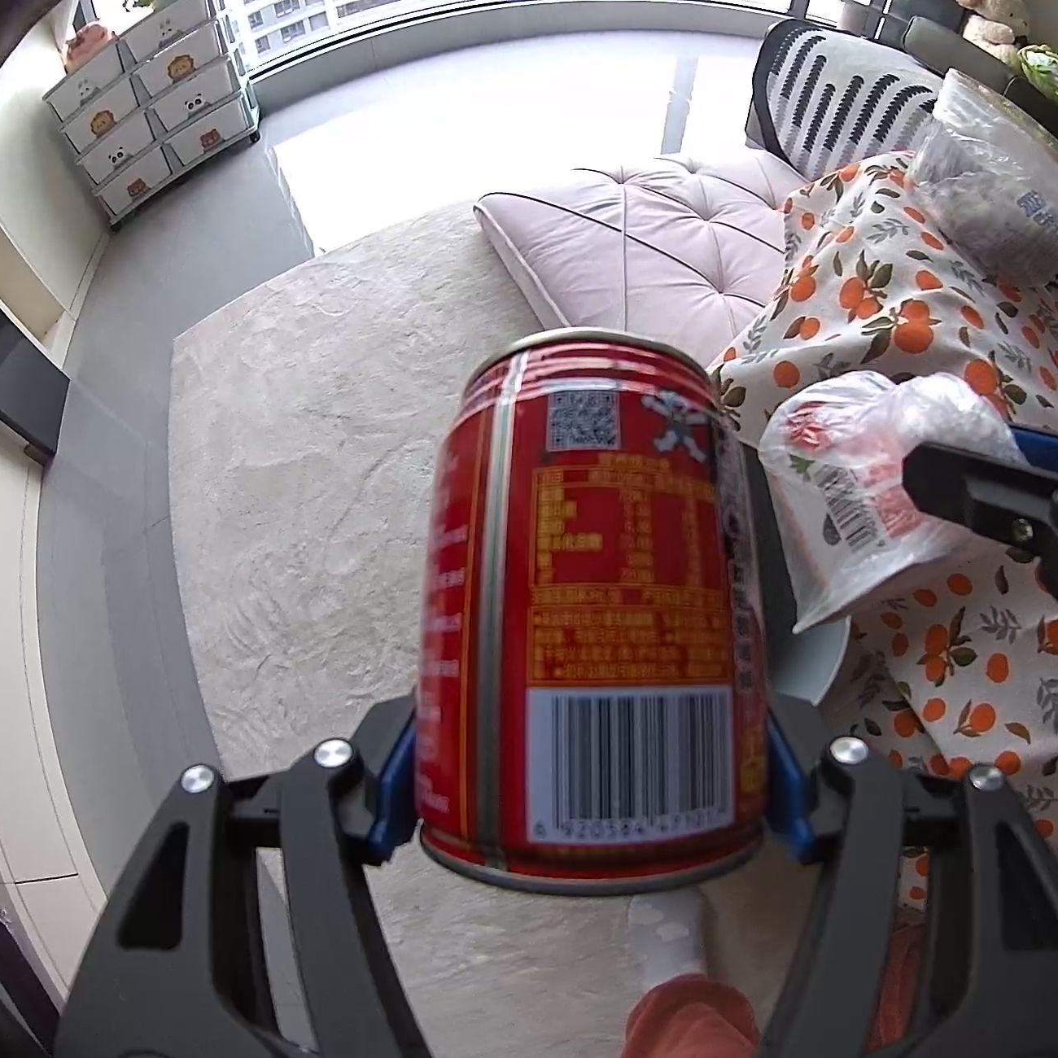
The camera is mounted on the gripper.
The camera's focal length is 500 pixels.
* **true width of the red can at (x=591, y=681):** 5.4 cm
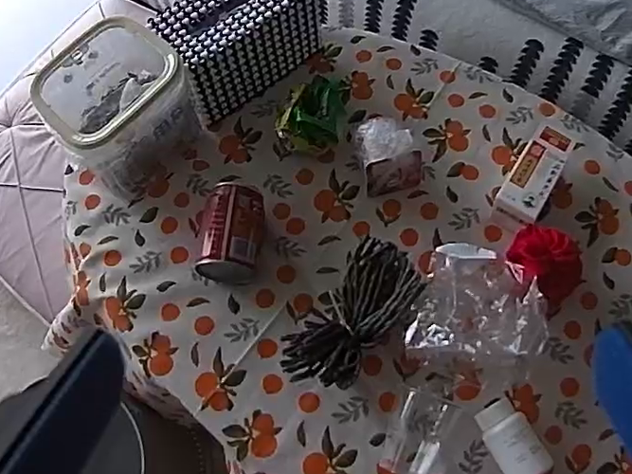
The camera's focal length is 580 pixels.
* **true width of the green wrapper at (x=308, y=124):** 6.5 cm
